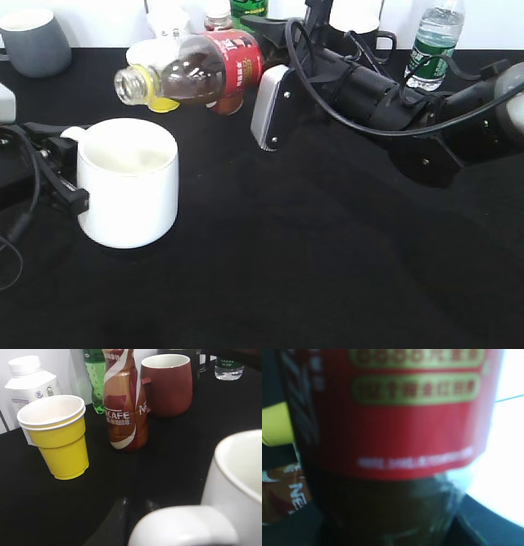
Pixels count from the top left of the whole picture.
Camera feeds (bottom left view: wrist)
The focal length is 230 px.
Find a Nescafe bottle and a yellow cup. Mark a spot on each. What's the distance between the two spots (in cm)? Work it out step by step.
Nescafe bottle: at (124, 406), depth ≈ 27.2 cm
Yellow cup: at (58, 436), depth ≈ 23.6 cm
Difference in the image plane ≈ 7.6 cm
Depth difference = 27.2 - 23.6 = 3.6 cm
Straight-line distance = √(difference in the image plane² + depth difference²) = √(7.6² + 3.6²) = 8.4 cm
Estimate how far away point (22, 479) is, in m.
0.280
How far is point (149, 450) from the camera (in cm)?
30.2
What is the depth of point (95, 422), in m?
0.384
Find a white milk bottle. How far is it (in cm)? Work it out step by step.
Position in the image: (28, 377)
Edges: (7, 389), (47, 372)
Size in the image = √((47 - 7)² + (389 - 372)²) = 43 px
Actual size ≈ 5.5 cm
Depth = focal length × actual size / size in the image = 230 × 5.5 / 43 = 29.4 cm
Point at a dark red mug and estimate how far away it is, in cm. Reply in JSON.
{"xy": [169, 382], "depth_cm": 34.2}
